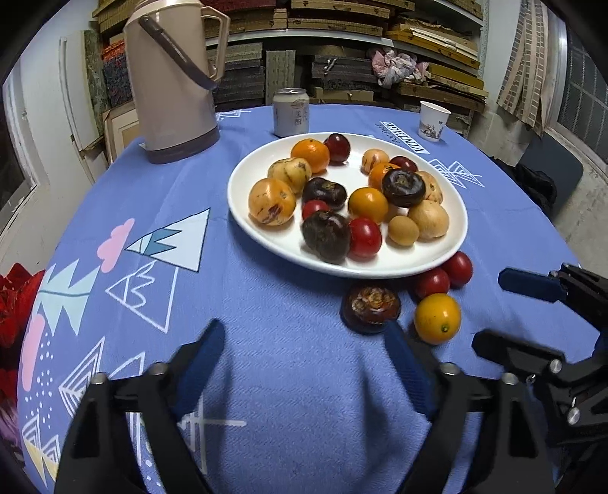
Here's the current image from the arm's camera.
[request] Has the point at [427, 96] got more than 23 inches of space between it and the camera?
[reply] yes
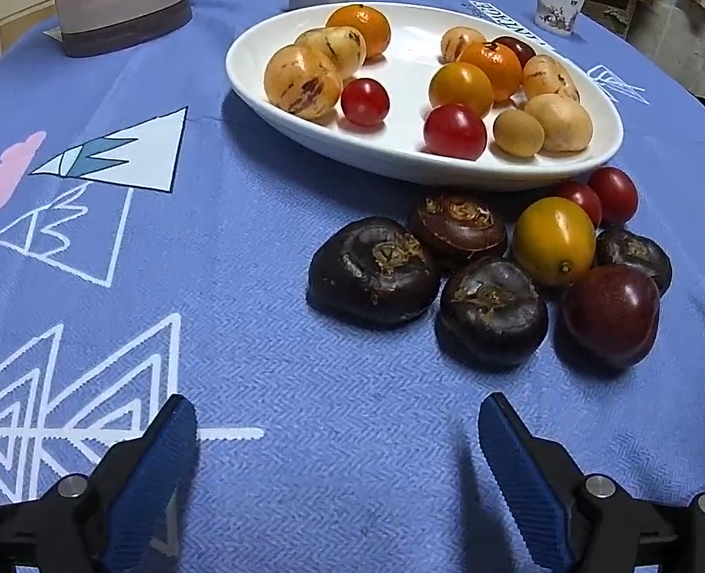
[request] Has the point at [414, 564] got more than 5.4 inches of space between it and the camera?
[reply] no
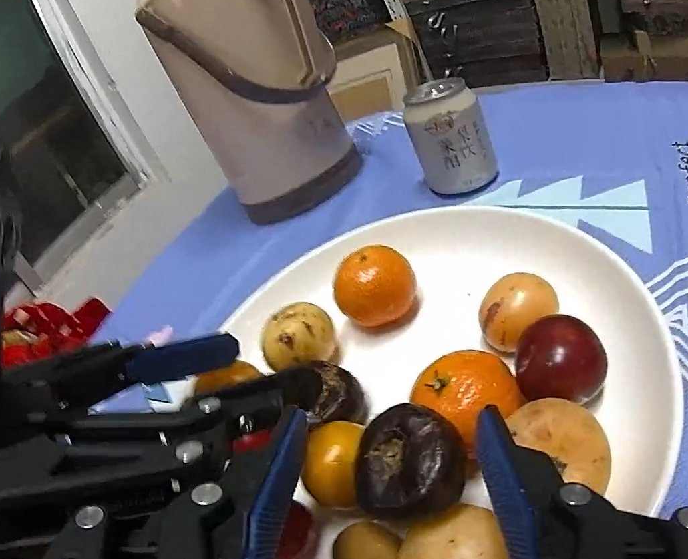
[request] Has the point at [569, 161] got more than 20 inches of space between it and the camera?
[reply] no
